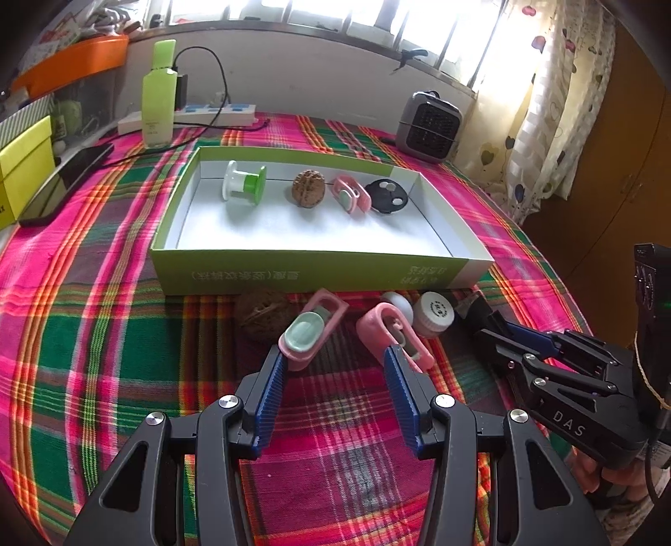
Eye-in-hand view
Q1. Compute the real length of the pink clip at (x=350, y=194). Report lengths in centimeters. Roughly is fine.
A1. 4

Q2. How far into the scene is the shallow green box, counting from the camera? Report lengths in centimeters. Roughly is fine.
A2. 19

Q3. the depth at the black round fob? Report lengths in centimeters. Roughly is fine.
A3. 24

